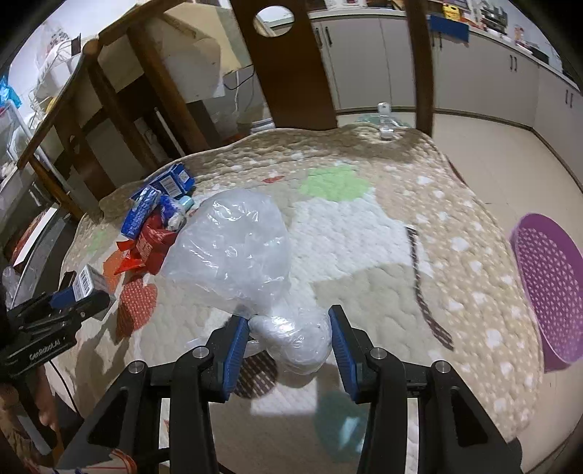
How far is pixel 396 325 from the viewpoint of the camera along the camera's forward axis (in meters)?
0.149

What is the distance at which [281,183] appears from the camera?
0.972 feet

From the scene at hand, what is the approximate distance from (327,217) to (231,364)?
0.187 m

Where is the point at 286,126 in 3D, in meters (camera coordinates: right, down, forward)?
(-0.001, -0.186, 0.297)

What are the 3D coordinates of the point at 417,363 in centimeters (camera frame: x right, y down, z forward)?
(9.3, 8.0, 12.6)

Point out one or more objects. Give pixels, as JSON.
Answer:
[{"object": "clear plastic bag", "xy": [233, 252]}]

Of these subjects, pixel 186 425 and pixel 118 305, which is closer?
pixel 186 425

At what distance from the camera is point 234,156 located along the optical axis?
32.7cm

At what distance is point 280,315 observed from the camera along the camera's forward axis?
0.368ft

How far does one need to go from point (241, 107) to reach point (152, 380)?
165.0 centimetres

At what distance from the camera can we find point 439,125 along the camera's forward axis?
3.332ft

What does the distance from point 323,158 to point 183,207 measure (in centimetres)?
21.3

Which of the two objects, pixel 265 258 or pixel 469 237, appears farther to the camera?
pixel 469 237

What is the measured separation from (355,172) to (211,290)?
24.1 cm

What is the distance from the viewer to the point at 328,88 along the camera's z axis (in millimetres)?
241

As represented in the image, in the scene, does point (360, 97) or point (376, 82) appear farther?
point (360, 97)

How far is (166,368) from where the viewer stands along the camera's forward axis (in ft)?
0.225

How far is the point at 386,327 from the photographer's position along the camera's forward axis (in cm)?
15.1
